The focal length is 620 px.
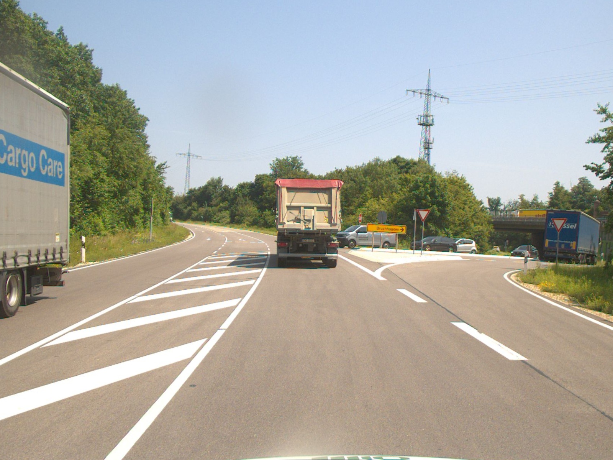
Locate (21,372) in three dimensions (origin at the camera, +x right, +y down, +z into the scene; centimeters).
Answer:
(-295, 140, 652)

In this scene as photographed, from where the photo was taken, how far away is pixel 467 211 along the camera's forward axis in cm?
7174

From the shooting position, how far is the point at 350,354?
757cm

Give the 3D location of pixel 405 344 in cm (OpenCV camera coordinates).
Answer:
(134, 148, 835)

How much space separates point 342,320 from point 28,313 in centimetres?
556

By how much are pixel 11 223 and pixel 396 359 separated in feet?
22.6

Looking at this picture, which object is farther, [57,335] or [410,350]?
[57,335]

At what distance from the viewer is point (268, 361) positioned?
23.3 ft

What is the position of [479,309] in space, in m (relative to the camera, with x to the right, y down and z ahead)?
(3.49, 1.52, 12.40)

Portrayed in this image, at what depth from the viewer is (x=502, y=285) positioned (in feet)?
63.2

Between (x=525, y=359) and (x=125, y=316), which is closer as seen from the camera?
(x=525, y=359)

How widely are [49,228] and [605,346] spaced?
9.97m

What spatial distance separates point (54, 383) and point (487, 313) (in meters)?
8.10

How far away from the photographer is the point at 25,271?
11252 millimetres

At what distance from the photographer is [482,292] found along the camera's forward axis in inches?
634

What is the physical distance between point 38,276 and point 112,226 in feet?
123

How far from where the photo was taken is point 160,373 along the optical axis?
6.81 m

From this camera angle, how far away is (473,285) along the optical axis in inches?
721

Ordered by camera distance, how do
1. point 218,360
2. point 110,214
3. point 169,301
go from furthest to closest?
point 110,214 > point 169,301 > point 218,360

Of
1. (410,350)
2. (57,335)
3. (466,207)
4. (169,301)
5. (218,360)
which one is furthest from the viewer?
(466,207)

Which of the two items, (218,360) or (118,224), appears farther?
(118,224)

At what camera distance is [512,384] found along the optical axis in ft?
20.3

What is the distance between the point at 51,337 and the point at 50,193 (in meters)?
4.52
